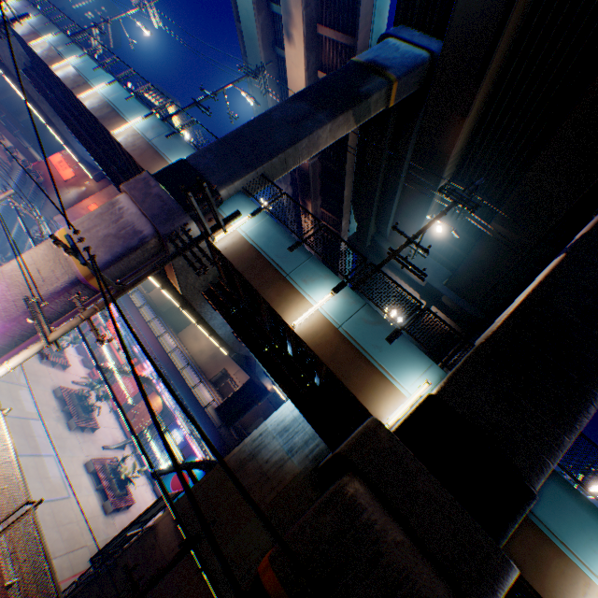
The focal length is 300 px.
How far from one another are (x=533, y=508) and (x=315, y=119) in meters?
16.2

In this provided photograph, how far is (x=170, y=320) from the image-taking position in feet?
196

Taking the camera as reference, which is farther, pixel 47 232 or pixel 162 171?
pixel 47 232

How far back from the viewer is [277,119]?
14.5 metres

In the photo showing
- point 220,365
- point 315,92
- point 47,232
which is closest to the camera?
point 315,92

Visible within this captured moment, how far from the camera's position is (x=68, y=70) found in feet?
65.3

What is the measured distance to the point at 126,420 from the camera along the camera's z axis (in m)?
16.1

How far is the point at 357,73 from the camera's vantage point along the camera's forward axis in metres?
15.7

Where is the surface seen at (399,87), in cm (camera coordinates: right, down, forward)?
(528, -1112, 1571)

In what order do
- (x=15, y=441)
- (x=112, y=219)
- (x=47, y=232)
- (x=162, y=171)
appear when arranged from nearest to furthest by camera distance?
(x=112, y=219) < (x=162, y=171) < (x=15, y=441) < (x=47, y=232)

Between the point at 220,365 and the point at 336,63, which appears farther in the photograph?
the point at 220,365

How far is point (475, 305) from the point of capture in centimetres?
2491

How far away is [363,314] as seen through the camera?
33.5 feet

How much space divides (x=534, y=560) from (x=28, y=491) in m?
11.6

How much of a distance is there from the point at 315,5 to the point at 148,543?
106 ft

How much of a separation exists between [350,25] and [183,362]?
131 feet

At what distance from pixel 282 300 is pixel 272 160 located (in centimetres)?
687

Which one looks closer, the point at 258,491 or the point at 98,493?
the point at 258,491

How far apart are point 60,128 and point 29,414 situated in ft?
97.7

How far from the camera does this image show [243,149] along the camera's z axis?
13.7 meters

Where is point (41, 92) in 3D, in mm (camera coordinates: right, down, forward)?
(-22183, -17835, 25766)

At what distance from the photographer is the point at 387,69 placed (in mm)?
15547

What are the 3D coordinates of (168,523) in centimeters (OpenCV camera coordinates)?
(-670, 1155, 1537)
